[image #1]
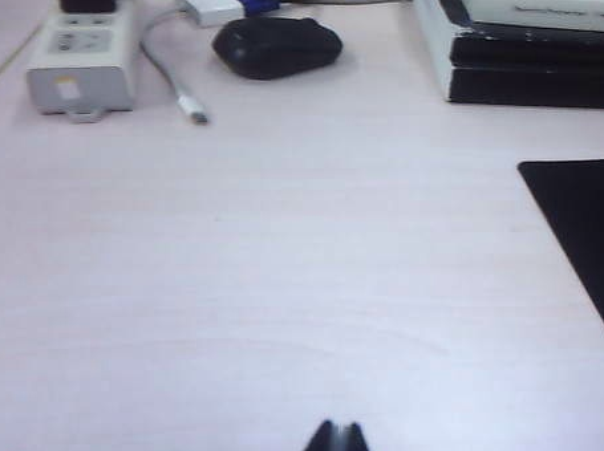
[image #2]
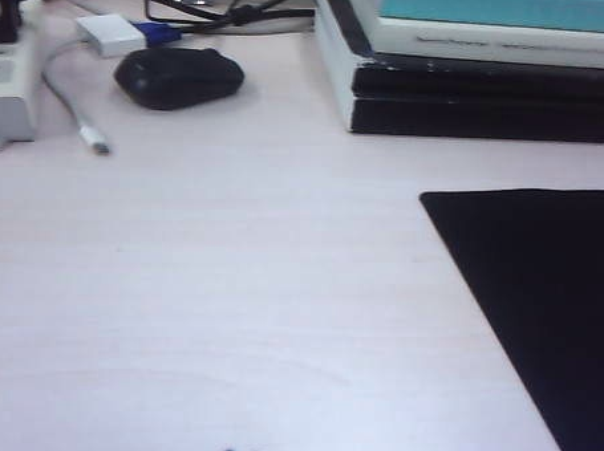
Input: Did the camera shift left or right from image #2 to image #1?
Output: left
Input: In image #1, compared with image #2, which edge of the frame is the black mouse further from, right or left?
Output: left
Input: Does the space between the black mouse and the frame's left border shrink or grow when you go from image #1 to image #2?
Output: shrink
